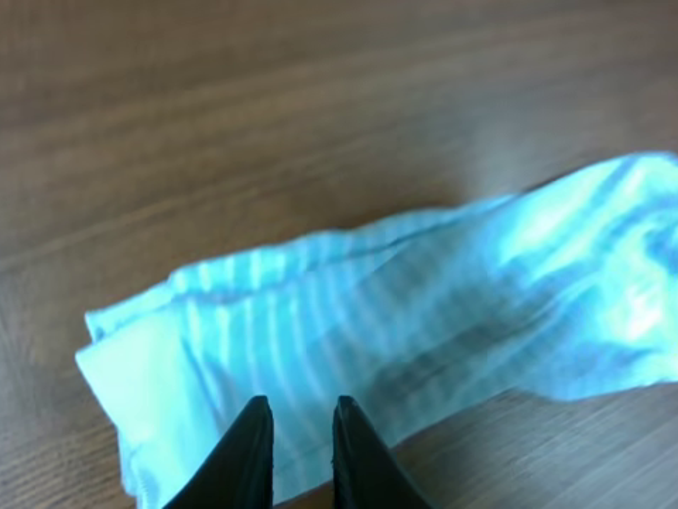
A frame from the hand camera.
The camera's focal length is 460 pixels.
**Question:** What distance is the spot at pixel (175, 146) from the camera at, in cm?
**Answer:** It's roughly 17.9 cm from the lens.

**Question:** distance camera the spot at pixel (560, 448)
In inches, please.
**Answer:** About 9.2 in.

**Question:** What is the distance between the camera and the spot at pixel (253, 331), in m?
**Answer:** Somewhere near 0.175 m.

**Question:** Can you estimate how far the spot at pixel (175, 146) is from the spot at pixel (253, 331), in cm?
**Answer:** Just about 8.0 cm.

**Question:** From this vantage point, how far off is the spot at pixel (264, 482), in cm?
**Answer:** The depth is 7.4 cm.

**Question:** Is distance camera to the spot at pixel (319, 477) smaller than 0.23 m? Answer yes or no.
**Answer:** Yes.

